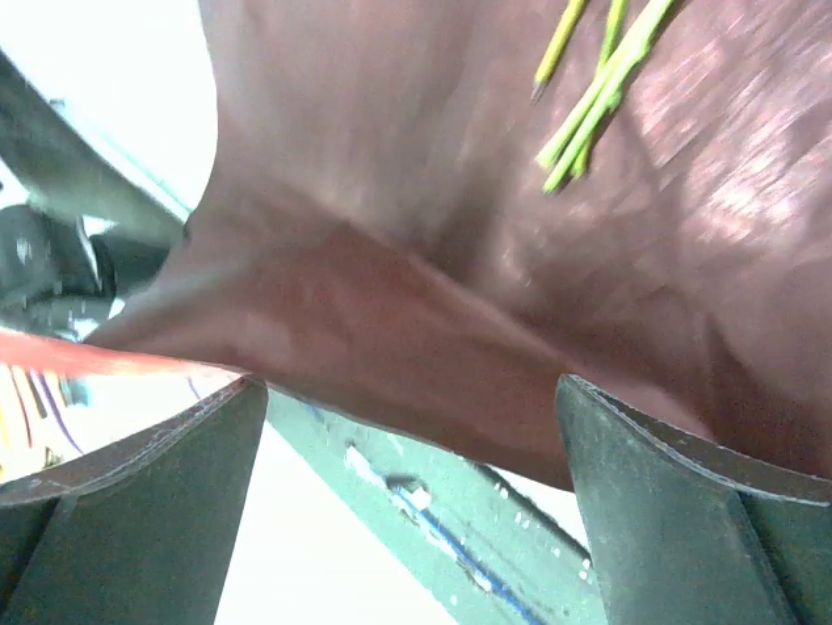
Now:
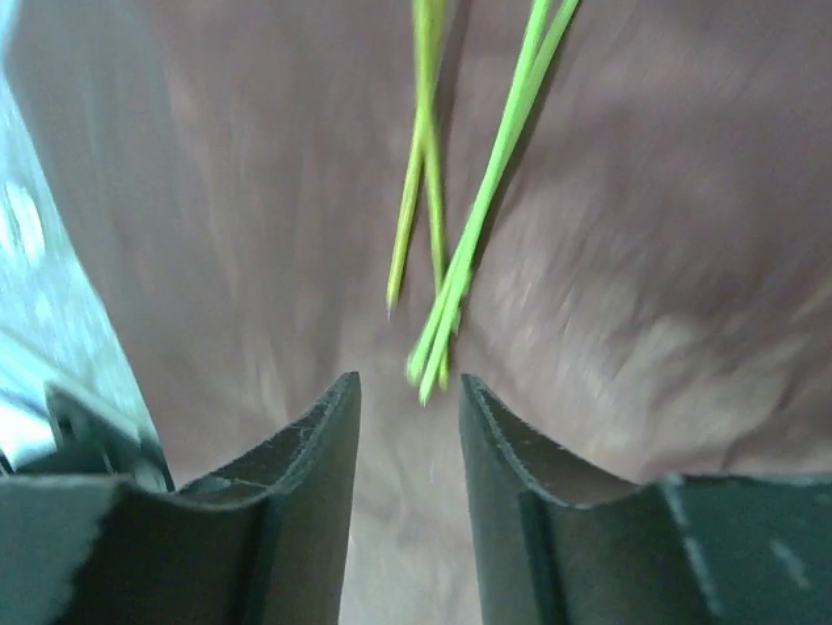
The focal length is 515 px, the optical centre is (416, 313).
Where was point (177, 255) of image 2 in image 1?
[305, 26]
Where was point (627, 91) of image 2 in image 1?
out of view
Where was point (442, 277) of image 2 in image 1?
[611, 51]
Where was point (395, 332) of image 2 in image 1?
[536, 115]
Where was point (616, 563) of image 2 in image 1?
on the gripper
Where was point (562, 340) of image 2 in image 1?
[735, 123]
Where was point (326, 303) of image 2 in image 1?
[464, 81]
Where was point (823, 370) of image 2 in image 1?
out of view
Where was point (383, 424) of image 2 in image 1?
[492, 219]
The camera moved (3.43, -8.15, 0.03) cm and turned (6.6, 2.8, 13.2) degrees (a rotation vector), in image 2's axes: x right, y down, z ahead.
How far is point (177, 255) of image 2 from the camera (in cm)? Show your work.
In image 1: (305, 26)
Lens distortion: small
Corrected for the turn = (305, 26) rotated by (-6.6, -2.8, -13.2) degrees = (231, 129)
Disparity in y = 129 - 255 = -126 px
Pixels from centre = 129 - 313 = -184 px
Depth = (focal length · move down - pixels from centre · move ahead) / disparity = (515 · (-8.15) - (-184) · 0.03) / (-126) = (-4197.25 - (-5.52)) / (-126) = -4191.73 / (-126) = 33.3 cm
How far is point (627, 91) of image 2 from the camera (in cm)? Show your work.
In image 1: out of view, so can't triangulate
Depth ≈ 16.3 cm
